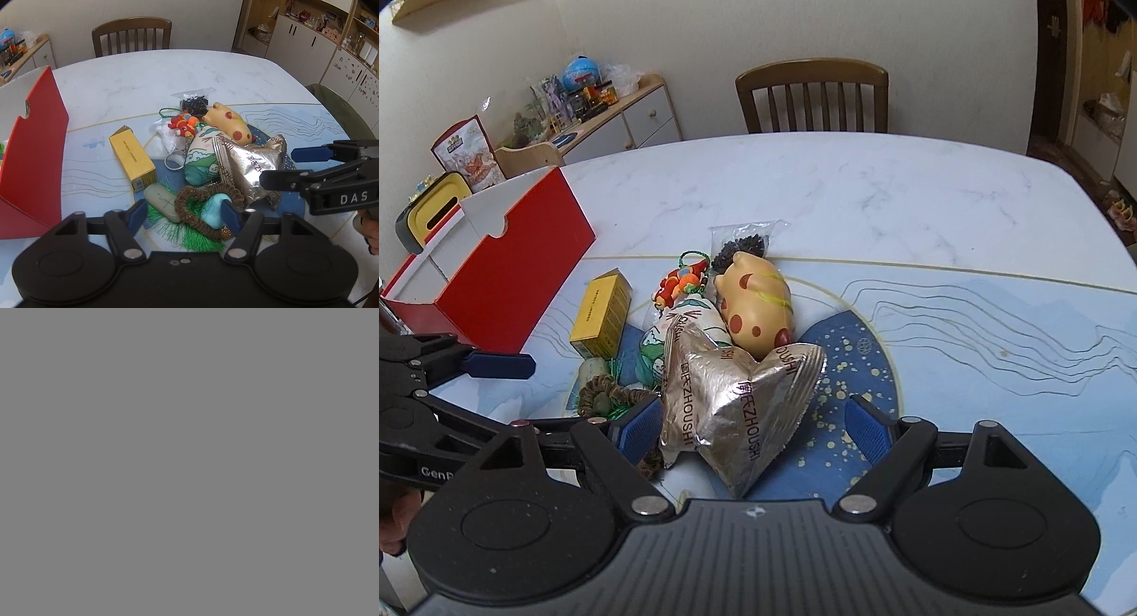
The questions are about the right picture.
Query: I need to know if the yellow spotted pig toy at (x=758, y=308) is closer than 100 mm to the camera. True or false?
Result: False.
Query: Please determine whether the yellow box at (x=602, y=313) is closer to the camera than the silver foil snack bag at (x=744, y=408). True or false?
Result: False.
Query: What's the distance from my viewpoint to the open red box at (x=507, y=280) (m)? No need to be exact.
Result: About 0.28 m.
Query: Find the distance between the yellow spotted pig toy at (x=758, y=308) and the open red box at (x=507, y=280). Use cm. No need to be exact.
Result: About 25 cm.
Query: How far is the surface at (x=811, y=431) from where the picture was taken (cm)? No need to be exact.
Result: About 20 cm.
